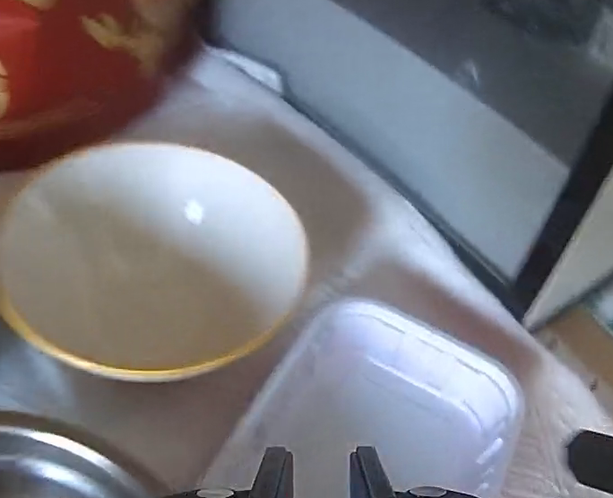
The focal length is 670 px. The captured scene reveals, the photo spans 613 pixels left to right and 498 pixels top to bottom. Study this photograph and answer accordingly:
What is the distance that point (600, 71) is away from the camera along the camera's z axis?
0.275m

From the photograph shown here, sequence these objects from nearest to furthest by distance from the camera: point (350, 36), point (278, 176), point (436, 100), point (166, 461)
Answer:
1. point (166, 461)
2. point (436, 100)
3. point (350, 36)
4. point (278, 176)

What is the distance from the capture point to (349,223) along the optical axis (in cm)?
41.4

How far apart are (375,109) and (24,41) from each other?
0.721ft

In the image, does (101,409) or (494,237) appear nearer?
(101,409)

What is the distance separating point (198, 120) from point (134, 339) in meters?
0.207

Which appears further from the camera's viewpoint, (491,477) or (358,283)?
(358,283)

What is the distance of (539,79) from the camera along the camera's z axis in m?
0.309

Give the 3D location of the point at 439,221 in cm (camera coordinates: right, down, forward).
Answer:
(7.9, -1.7, 39.5)

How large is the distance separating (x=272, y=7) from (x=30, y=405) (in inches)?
12.62

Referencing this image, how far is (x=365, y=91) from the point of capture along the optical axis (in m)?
0.416

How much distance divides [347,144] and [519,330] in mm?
170

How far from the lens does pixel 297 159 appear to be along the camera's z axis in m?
0.449

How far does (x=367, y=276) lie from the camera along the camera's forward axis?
15.62 inches

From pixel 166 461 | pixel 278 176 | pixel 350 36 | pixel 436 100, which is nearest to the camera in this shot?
pixel 166 461

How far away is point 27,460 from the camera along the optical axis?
9.24 inches

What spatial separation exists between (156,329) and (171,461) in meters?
0.081

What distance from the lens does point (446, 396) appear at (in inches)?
13.45

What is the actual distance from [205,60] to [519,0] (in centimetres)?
28.2

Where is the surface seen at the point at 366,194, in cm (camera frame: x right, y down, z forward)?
(3.6, -3.3, 40.4)

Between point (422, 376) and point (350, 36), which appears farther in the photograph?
point (350, 36)

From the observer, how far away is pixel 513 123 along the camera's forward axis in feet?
1.083

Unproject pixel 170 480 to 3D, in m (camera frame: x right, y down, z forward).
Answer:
(-0.062, 0.104, 0.287)
